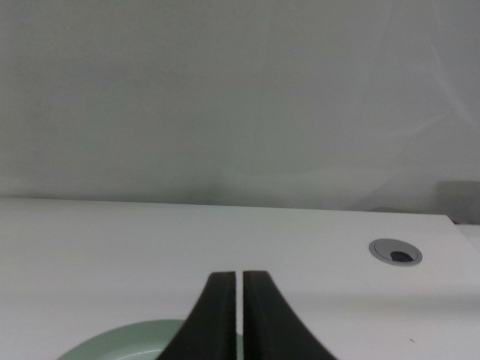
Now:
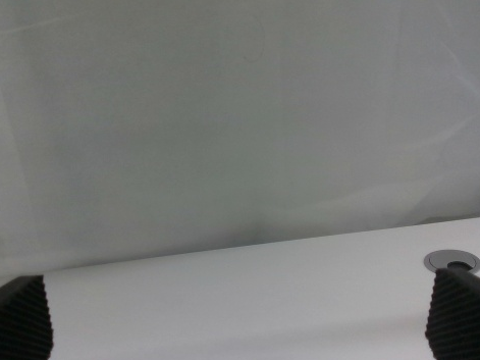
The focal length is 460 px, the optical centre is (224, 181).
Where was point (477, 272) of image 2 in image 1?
[417, 265]
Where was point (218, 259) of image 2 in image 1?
[170, 213]
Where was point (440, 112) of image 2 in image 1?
[412, 107]
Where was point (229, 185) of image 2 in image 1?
[194, 141]
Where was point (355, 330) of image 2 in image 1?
[294, 301]
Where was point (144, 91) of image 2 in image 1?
[122, 24]
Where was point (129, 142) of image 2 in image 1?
[98, 76]
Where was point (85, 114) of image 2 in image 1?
[54, 37]
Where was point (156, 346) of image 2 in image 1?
[94, 287]
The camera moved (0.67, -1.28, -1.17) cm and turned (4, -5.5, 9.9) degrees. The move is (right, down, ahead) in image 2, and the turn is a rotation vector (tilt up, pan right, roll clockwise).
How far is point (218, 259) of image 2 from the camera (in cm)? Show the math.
Same point in image 1: (170, 213)
Lens distortion: small
Corrected for the turn = (170, 213) rotated by (-4, 5.5, -9.9) degrees = (223, 250)
Disparity in y = 250 - 259 = -9 px, too small to triangulate
Depth ≈ 58.7 cm
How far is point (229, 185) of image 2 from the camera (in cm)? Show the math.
Same point in image 1: (194, 141)
Lens distortion: small
Corrected for the turn = (194, 141) rotated by (-4, 5.5, -9.9) degrees = (234, 175)
Disparity in y = 175 - 185 = -10 px
Pixels from centre = 175 - 181 = -6 px
Depth = (focal length × move down - pixels from centre × move ahead) / disparity = (460 × (-1.28) - (-6) × (-1.17)) / (-10) = (-588.8 - 7.02) / (-10) = -595.82 / (-10) = 59.6 cm
